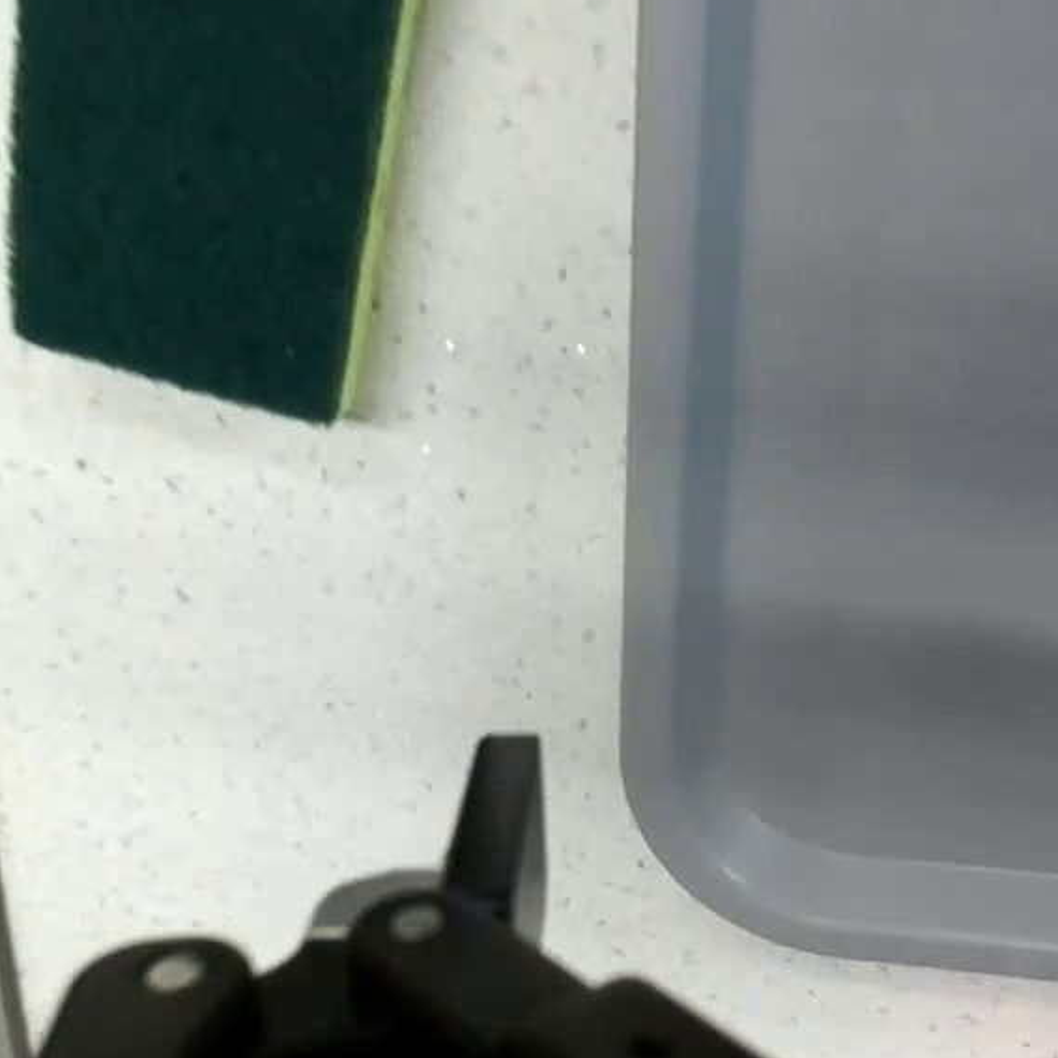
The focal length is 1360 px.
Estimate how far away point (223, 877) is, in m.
0.367
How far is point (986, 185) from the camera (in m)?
0.259
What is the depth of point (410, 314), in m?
0.287
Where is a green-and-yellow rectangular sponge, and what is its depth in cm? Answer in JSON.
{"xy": [204, 116], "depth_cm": 25.6}
